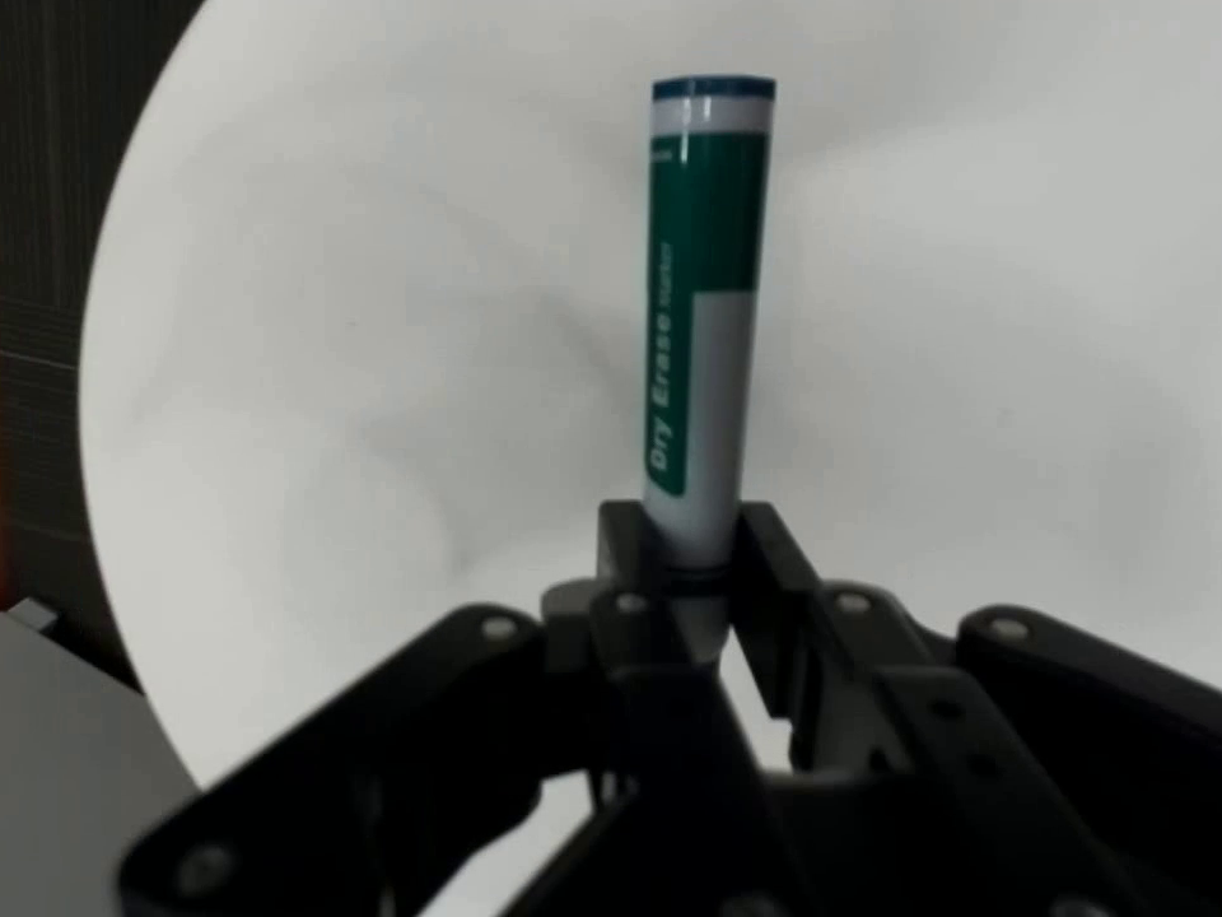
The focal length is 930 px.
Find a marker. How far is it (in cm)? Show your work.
Pixel: (708, 110)
Edges: (674, 567), (715, 76)
Size in pixels = sqrt((715 - 674)^2 + (567 - 76)^2) = 493 px
True size: about 7.6 cm
Depth = focal length * true size / size in pixels = 930 * 7.6 / 493 = 14.3 cm
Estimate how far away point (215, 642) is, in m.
0.421
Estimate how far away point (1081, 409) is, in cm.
30.9
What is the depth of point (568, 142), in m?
0.314
